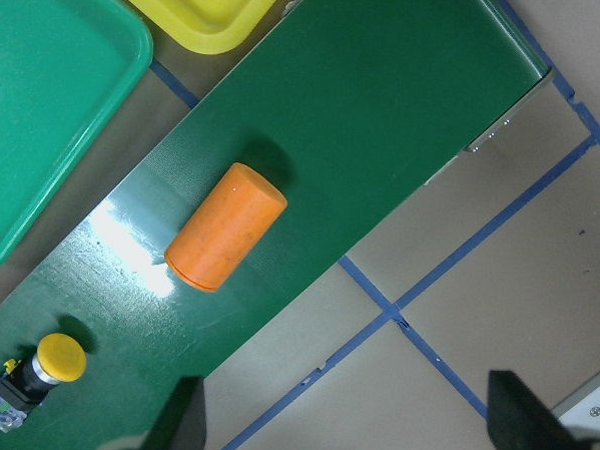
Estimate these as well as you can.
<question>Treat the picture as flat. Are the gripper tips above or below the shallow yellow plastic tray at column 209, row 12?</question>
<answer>below</answer>
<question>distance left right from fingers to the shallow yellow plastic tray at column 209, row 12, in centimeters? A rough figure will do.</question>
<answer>left: 9 cm</answer>
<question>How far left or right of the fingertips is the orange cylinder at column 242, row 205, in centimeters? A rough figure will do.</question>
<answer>left: 6 cm</answer>
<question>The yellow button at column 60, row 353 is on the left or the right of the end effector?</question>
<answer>left</answer>
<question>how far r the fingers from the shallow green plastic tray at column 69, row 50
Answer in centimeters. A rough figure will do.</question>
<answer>35 cm</answer>
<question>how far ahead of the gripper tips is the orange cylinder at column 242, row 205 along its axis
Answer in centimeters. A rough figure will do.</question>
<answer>15 cm</answer>
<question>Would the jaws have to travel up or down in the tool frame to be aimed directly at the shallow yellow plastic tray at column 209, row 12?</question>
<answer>up</answer>
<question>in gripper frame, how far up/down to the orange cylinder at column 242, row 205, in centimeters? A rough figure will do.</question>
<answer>up: 5 cm</answer>
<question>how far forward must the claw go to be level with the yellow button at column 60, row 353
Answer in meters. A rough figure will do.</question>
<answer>0.18 m</answer>
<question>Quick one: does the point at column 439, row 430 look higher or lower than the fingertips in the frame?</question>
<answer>lower</answer>
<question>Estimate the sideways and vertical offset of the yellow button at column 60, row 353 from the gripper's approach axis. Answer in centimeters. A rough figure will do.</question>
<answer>left: 20 cm, down: 7 cm</answer>
